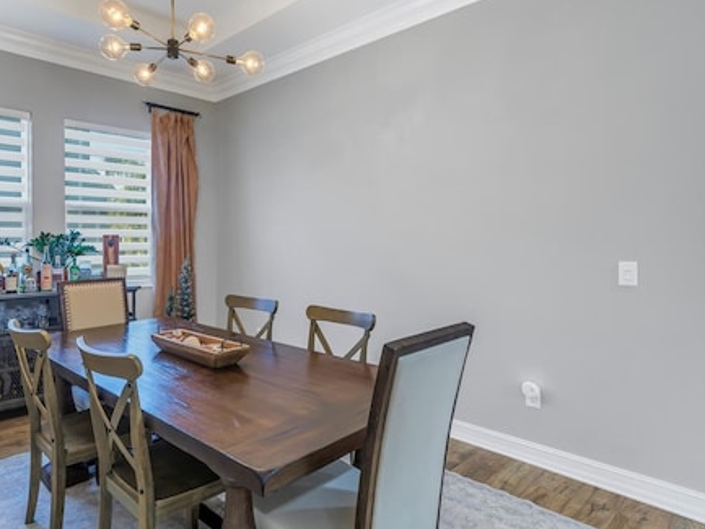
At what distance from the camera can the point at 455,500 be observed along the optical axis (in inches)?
94.5

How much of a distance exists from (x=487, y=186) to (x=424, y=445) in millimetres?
2005

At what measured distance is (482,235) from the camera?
9.92ft

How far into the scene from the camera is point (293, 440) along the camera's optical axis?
1.30 m

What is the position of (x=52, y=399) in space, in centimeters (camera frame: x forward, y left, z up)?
(169, 116, -52)

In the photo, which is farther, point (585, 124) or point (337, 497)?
point (585, 124)

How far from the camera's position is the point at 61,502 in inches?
68.1

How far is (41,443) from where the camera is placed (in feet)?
6.12

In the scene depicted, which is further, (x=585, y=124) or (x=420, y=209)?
(x=420, y=209)

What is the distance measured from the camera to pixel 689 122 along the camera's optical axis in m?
2.40

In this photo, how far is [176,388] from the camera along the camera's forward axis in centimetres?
169

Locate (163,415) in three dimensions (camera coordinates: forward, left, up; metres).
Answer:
(1.42, 0.60, -0.48)

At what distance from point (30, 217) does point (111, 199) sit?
2.39ft

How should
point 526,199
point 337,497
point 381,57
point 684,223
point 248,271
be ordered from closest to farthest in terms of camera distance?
1. point 337,497
2. point 684,223
3. point 526,199
4. point 381,57
5. point 248,271

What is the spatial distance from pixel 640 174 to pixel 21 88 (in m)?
4.20

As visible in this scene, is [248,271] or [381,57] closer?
[381,57]

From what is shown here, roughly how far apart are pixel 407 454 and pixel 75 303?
235 cm

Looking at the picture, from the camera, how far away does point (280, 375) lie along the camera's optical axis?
1.90 metres

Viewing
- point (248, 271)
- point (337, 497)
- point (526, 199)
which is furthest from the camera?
point (248, 271)

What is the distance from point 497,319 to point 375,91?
1.82 metres

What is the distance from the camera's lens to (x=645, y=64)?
8.23 feet

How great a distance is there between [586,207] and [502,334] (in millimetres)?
853

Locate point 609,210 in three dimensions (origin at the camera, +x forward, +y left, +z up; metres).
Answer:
(2.61, -1.30, 0.27)
